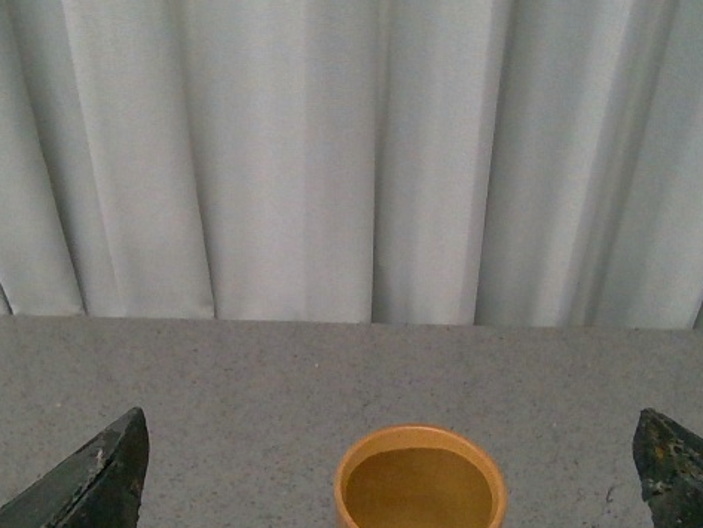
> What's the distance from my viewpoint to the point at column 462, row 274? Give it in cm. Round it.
61 centimetres
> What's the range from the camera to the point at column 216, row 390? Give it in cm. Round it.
53 centimetres
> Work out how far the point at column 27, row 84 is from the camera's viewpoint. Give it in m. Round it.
0.54 metres
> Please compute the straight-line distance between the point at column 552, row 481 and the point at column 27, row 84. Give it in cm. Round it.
57 centimetres
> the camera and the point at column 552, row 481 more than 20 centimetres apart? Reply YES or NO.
YES
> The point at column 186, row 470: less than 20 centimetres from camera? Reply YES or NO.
NO
